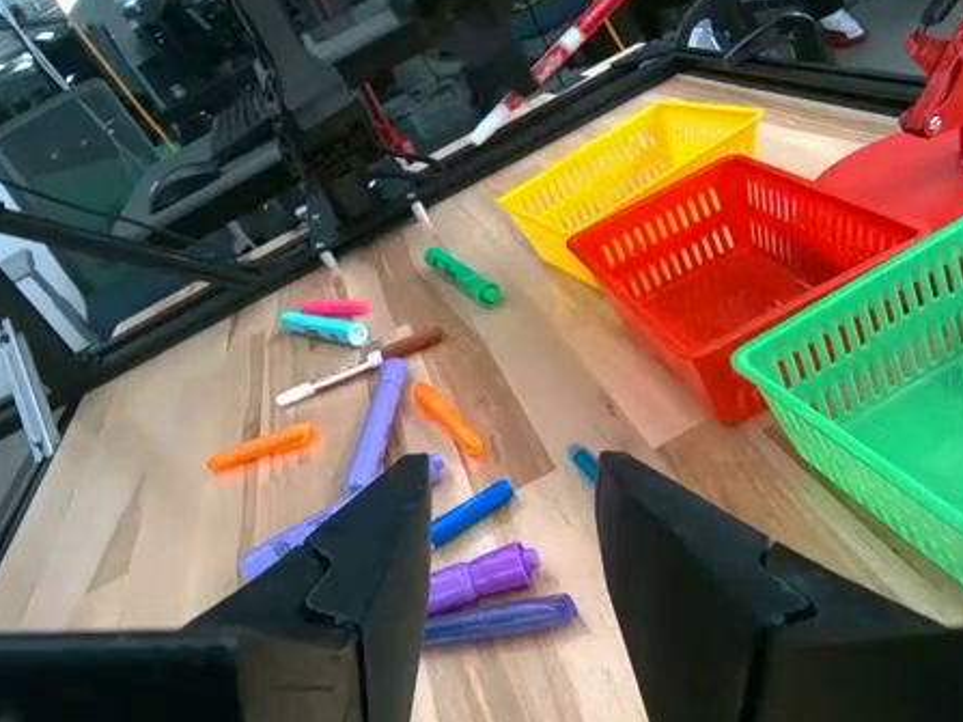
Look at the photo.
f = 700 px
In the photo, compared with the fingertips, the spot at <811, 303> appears higher.
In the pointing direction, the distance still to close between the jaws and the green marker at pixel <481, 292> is 405 mm.
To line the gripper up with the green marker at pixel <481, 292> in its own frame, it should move 8 mm to the right and 80 mm down.
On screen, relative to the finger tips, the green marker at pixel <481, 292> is higher.
